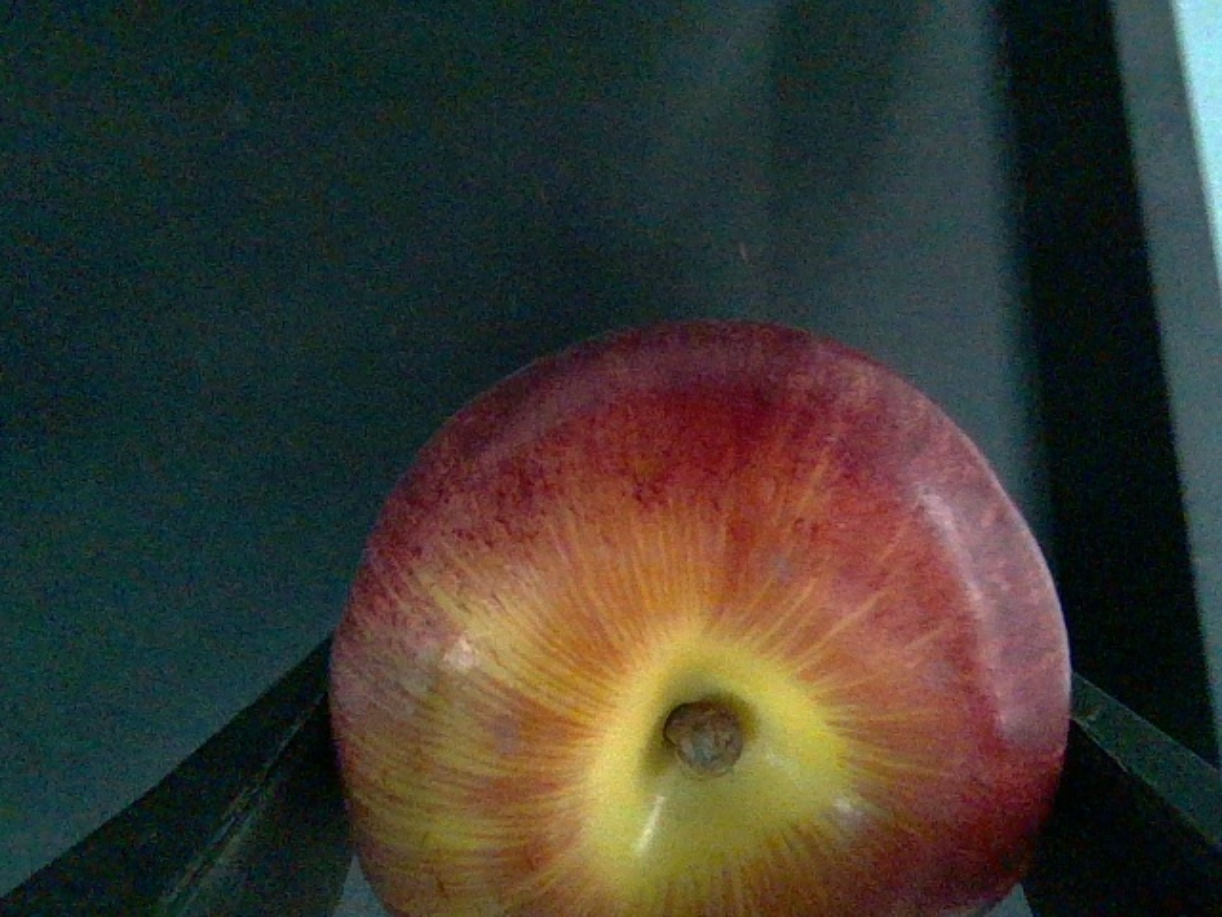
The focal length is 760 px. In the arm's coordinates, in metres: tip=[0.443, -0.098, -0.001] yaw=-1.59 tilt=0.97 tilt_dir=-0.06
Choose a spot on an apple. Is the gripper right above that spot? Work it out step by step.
Apple: pixel (701, 633)
Spot straight below the gripper: (670, 638)
Gap right in the image ≈ -0.003 m
Gap up in the image ≈ -0.008 m
Image right, in the arm's axes = (cos(yaw), sin(yaw)) = (cos(-1.59), sin(-1.59)) = (-0.019, -1.000)
Image up, in the arm's axes = (-sin(yaw), cos(yaw)) = (1.000, -0.019)
Move = gap right × image right + gap up × image up = -0.003 × (-0.019, -1.000) + (-0.008) × (1.000, -0.019) = (-0.008, 0.003) m
Goal = tip + move = (0.443, -0.098) + (-0.008, 0.003) = (0.435, -0.095) m
Distance to move = √((-0.008)² + 0.003²) = 0.009 m
Lined up (within 0.02 m)? 0.009 < 0.02, so yes
